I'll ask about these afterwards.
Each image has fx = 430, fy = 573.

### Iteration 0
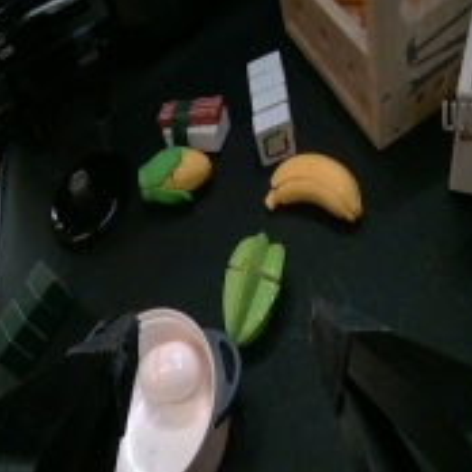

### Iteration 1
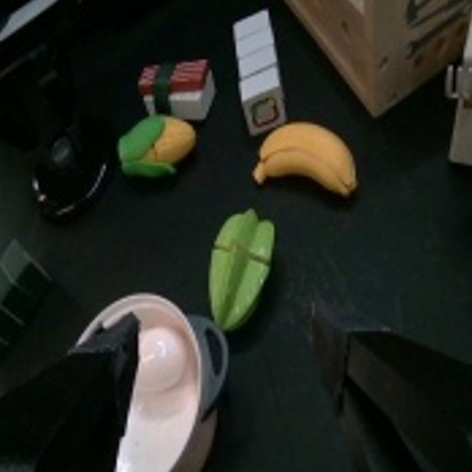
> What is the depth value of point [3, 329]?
38.1 centimetres
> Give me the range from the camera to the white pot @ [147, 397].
31.4 centimetres
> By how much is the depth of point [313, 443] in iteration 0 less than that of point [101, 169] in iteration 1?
14.1 centimetres
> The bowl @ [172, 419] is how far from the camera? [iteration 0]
33.1 centimetres
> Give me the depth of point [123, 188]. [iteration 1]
43.4 centimetres
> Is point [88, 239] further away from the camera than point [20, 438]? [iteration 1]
Yes
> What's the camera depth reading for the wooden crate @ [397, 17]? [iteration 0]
33.0 centimetres
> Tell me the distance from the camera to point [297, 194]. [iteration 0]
38.3 centimetres
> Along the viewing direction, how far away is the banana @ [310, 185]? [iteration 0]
37.6 centimetres
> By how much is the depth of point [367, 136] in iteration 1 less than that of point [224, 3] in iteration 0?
23.3 centimetres
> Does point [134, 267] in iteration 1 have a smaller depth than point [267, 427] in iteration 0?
No
